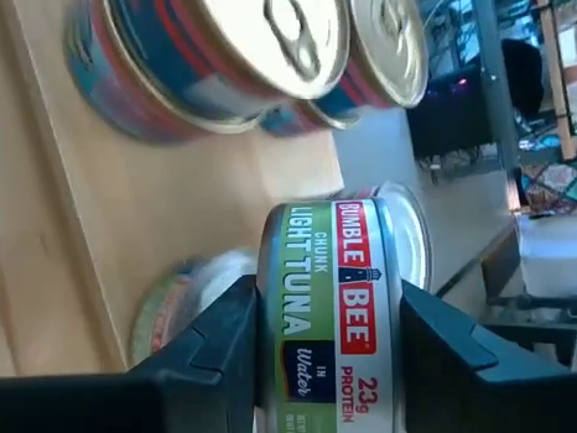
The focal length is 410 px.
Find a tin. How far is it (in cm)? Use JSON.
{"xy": [240, 55], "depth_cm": 12.5}
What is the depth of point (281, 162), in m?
0.26
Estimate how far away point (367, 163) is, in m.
2.15
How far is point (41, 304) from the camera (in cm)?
18.6
